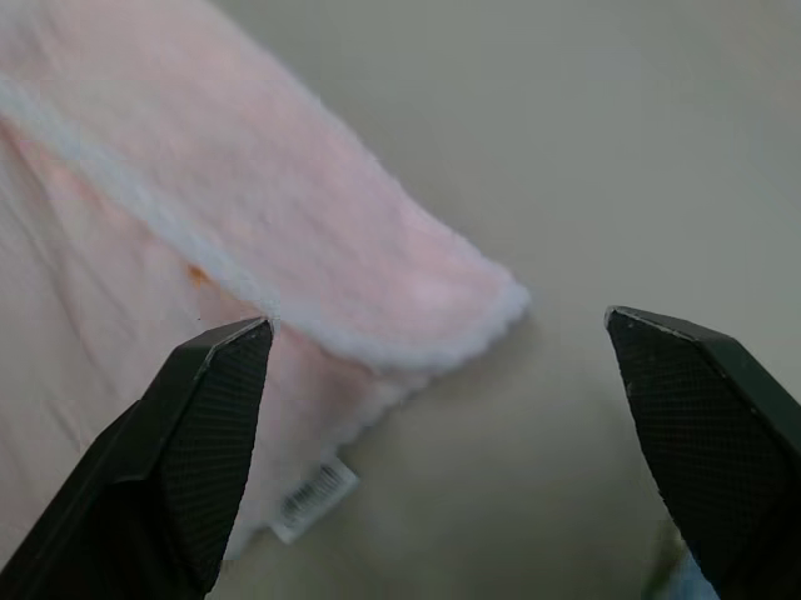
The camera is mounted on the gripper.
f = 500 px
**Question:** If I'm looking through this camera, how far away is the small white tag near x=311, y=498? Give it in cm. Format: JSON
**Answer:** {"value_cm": 12.2}

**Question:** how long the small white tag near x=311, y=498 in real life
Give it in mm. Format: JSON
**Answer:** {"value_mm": 23}

